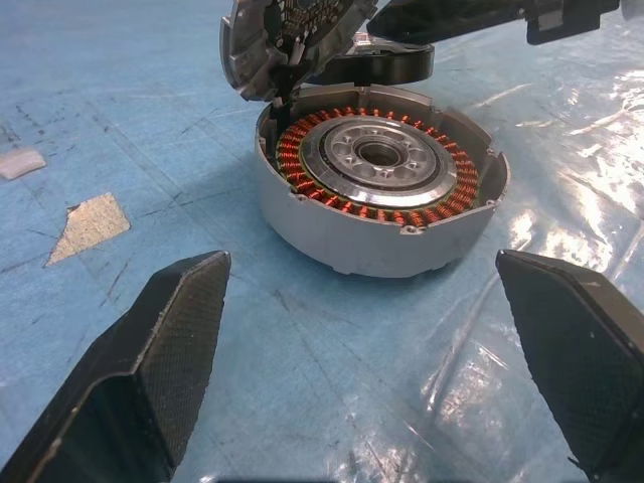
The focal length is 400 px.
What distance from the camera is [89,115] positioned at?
0.639ft

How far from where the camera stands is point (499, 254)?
0.334 ft

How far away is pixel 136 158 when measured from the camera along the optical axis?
0.176 meters

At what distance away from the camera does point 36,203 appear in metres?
0.150

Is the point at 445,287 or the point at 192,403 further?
the point at 445,287

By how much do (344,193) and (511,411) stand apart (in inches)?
3.27

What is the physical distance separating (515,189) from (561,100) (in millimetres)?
131

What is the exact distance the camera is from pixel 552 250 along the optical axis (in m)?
0.166

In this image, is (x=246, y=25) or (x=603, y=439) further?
(x=246, y=25)

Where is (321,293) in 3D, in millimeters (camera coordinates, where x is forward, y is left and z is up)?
(136, 0, -17)

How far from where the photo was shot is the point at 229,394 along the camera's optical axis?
0.109 meters

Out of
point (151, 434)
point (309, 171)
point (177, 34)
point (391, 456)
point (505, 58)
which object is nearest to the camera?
point (151, 434)

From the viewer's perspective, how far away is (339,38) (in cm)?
16.0

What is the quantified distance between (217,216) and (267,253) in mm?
27

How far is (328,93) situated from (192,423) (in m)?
0.140

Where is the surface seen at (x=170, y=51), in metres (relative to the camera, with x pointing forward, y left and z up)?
(0.254, 0.097, 0.123)

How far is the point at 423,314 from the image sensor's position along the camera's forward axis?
0.135 meters
